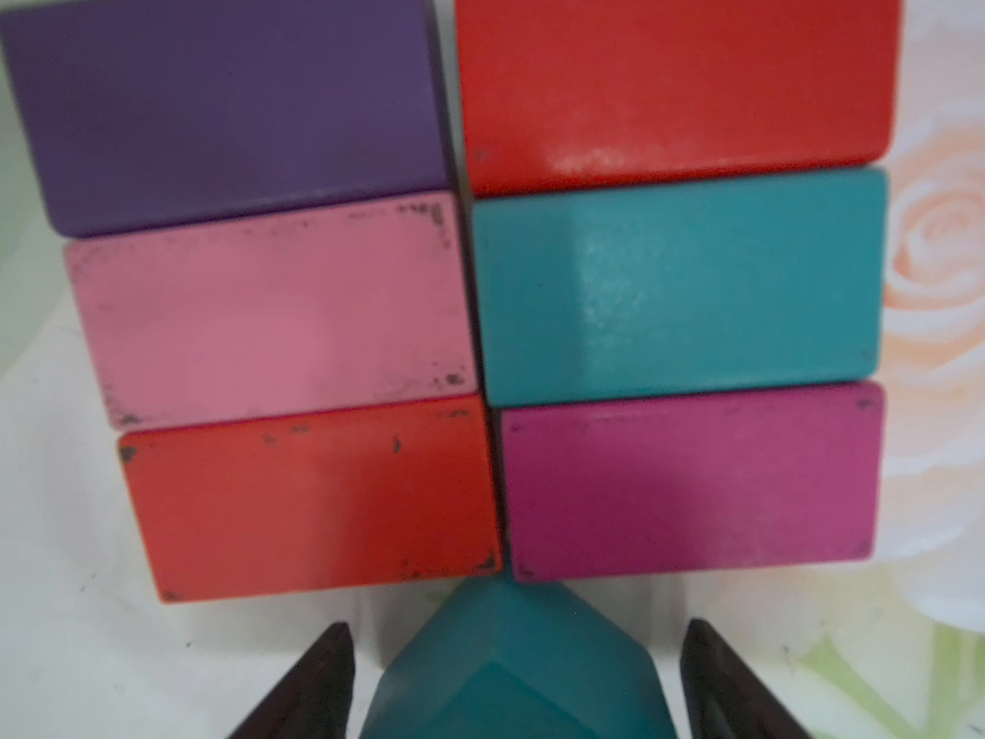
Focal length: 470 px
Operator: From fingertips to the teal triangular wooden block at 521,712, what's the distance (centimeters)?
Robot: 2.6 centimetres
